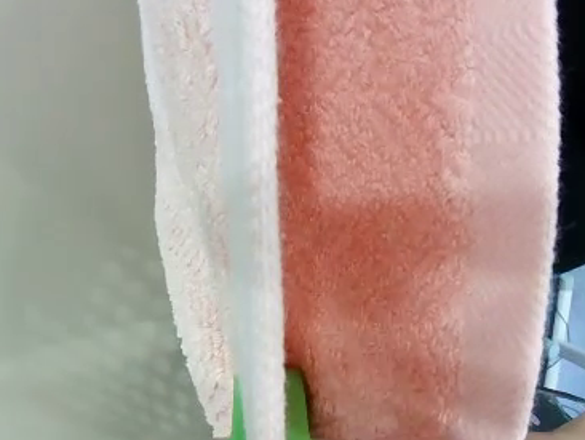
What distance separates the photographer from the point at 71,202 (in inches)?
16.71

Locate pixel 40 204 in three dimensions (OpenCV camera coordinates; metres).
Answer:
(-0.192, -0.014, 0.415)

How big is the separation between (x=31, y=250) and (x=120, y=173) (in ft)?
0.304

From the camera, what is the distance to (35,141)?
1.336 feet

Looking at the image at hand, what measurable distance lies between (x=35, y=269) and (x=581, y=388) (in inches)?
81.07

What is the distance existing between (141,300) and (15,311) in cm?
10.4

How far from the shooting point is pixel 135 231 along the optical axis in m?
0.447

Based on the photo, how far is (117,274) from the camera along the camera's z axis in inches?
17.60

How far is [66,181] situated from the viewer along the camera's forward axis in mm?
421

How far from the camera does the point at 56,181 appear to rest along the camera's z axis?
1.371ft

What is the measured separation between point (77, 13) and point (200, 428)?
36.7 centimetres

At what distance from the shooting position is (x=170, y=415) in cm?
48.1

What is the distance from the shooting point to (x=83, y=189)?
427 millimetres

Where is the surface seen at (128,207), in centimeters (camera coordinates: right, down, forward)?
(-12.8, -1.1, 44.2)

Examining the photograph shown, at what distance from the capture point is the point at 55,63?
40.4 centimetres

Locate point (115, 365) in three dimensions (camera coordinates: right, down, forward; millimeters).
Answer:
(-147, 121, 457)
